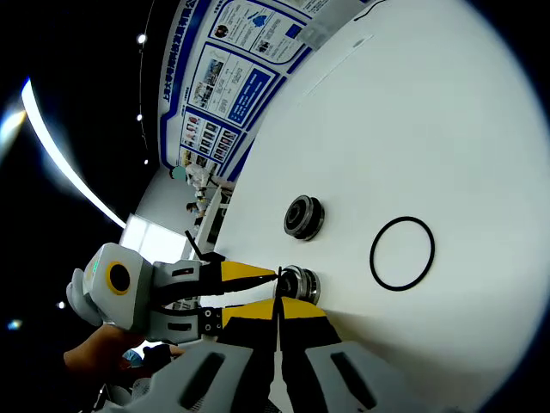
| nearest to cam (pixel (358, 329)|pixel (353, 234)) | Pixel (358, 329) |
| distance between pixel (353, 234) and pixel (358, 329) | 6.9 centimeters |
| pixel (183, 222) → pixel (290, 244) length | 426.0 centimeters |
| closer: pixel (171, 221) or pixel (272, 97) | Pixel (272, 97) |
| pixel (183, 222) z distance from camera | 382.8 centimeters |
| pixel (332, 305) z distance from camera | 11.4 centimeters |
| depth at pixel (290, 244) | 19.9 centimeters |
